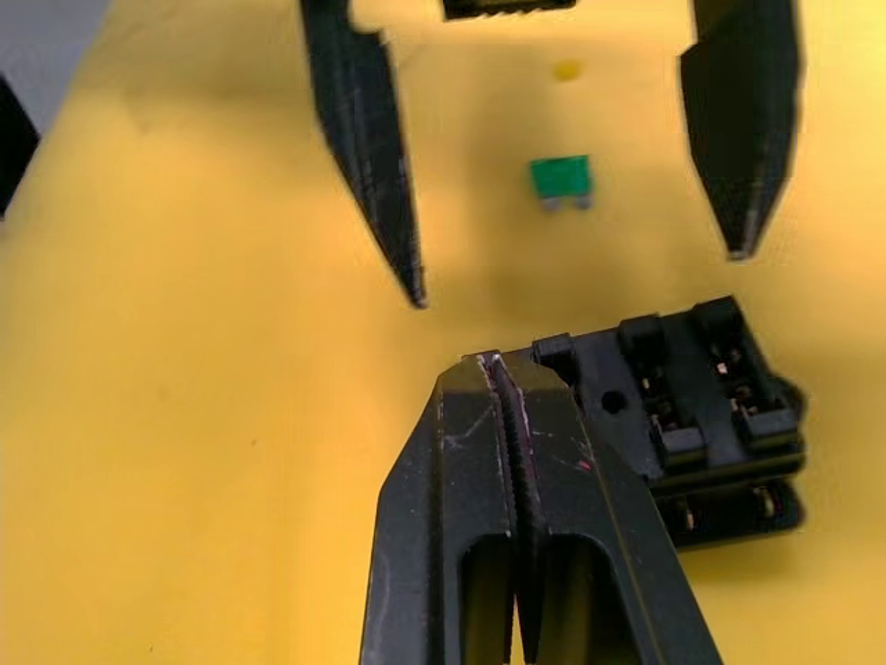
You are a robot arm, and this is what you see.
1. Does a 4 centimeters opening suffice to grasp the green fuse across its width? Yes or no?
Yes.
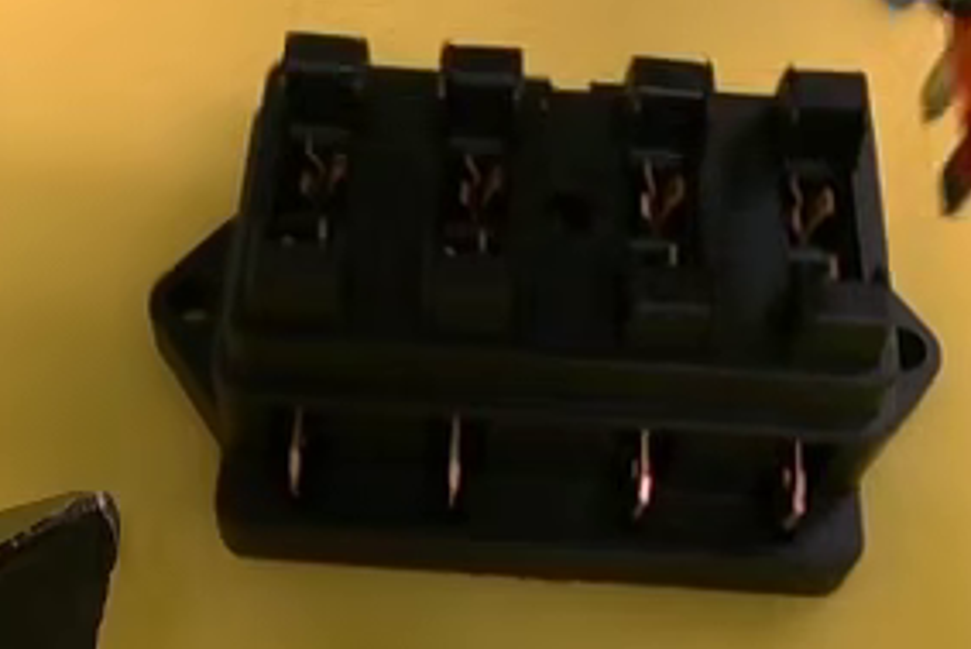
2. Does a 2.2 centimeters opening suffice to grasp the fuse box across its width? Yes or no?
No.
